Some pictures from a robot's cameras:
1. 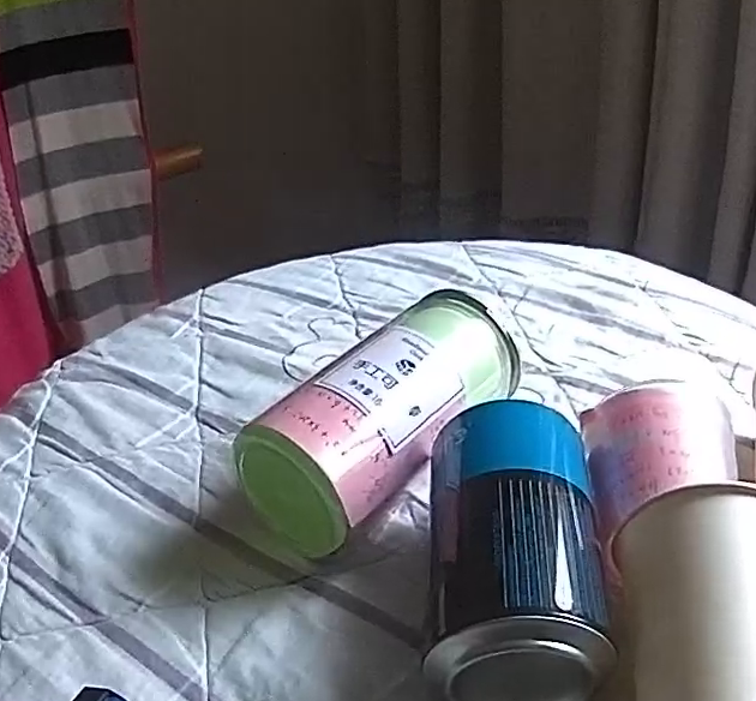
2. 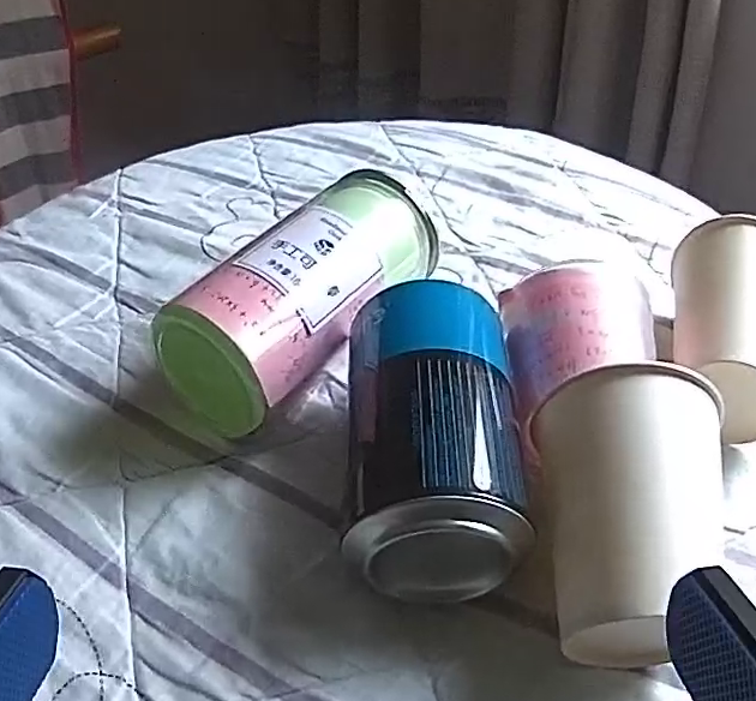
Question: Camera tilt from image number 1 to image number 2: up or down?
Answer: Down

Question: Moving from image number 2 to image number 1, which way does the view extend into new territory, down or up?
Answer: Up

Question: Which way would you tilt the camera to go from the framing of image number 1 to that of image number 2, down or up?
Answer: Down

